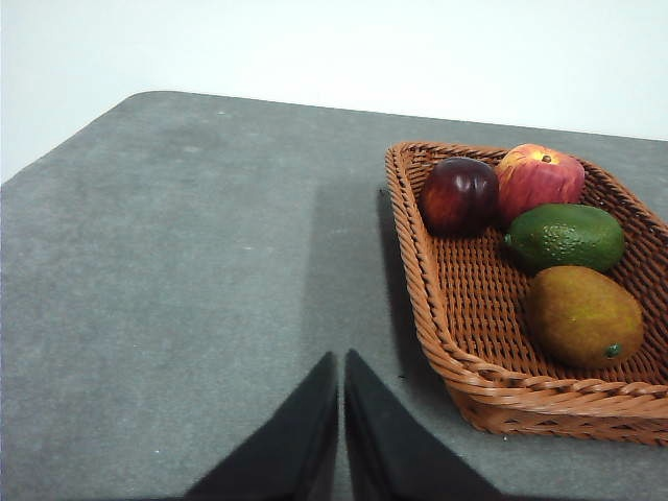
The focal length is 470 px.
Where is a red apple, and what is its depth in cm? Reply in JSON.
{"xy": [537, 174], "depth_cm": 36.8}
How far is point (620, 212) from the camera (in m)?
0.369
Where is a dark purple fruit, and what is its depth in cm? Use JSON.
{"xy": [457, 200], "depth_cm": 36.7}
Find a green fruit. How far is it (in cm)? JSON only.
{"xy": [553, 234], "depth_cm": 32.9}
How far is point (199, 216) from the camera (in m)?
0.403
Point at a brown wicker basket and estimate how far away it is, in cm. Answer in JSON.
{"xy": [506, 386], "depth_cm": 19.8}
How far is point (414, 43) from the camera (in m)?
0.653
